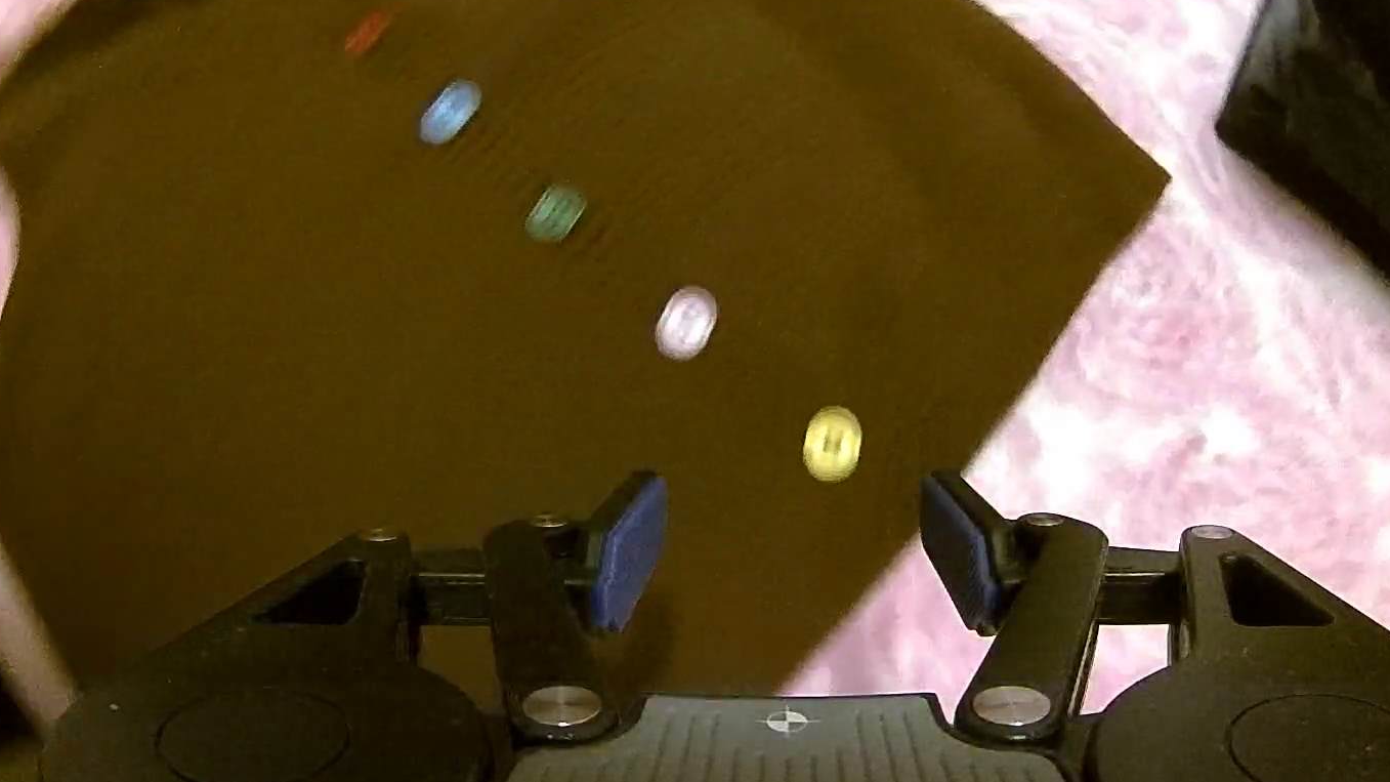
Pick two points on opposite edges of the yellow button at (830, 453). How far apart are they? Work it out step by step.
Real size ≈ 2.5 cm
Opposite edges: (825, 481), (840, 406)
Size in the image = √((840 − 825)² + (481 − 406)²) = 76 px
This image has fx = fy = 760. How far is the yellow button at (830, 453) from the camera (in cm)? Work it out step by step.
Distance = focal length × real size ÷ size in the image = 760 × 2.5 ÷ 76 = 25.0 cm
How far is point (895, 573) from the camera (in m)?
0.23
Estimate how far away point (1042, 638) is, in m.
0.07
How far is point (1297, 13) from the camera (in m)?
0.31
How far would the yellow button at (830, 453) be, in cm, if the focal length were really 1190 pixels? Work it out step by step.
Distance = focal length × real size ÷ size in the image = 1190 × 2.5 ÷ 76 = 39.1 cm
